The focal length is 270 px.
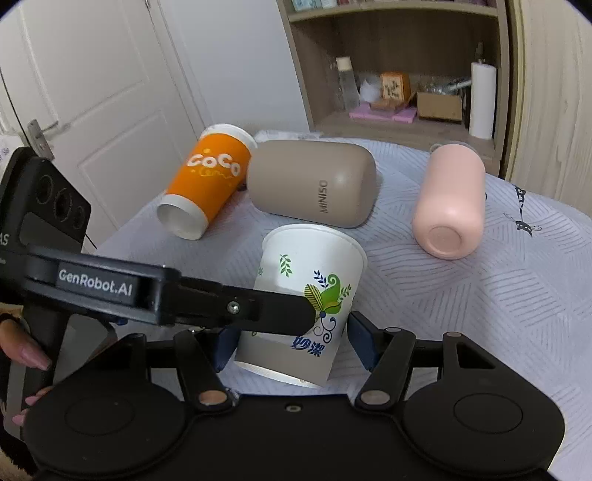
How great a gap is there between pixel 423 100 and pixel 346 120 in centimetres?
21.1

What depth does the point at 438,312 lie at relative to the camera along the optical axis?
6.59 inches

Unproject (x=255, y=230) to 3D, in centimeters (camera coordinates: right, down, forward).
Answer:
(-3.7, -2.5, 27.4)

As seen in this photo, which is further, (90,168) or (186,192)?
(90,168)

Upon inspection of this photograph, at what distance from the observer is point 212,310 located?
97 mm

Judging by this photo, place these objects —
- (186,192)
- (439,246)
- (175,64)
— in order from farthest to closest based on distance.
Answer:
(175,64)
(186,192)
(439,246)

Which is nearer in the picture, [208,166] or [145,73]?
[208,166]

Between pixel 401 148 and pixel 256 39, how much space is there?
969 millimetres

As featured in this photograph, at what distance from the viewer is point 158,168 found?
1211 mm

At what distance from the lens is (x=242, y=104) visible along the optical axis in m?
1.148

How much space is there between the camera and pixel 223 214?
12.19 inches

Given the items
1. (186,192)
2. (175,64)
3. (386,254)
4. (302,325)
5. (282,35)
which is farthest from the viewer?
(175,64)

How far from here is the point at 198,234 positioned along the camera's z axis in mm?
280

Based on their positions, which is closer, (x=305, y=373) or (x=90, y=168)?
(x=305, y=373)

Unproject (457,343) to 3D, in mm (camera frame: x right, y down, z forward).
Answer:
(56, 30, 78)

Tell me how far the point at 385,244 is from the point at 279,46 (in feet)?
3.333

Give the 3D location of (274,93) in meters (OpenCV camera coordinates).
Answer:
(-0.077, -0.686, 1.020)

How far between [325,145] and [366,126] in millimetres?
471

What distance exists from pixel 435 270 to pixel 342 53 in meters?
0.769

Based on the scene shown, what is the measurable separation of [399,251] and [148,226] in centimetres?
31.2

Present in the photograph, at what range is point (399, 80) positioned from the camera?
597 mm

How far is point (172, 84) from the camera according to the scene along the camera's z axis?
108.3cm

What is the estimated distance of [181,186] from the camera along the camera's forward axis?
0.261 meters
